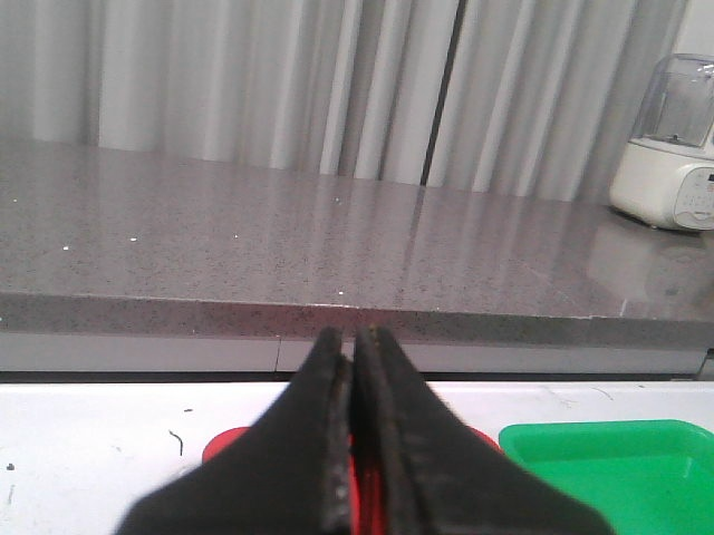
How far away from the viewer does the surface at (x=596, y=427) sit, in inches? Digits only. 22.0
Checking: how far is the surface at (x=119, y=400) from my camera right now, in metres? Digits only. 0.527
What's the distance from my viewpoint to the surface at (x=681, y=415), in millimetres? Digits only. 669
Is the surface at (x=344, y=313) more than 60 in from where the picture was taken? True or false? False.
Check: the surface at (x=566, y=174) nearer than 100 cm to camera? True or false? False.
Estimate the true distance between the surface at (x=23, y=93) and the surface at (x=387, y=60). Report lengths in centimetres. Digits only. 71.2
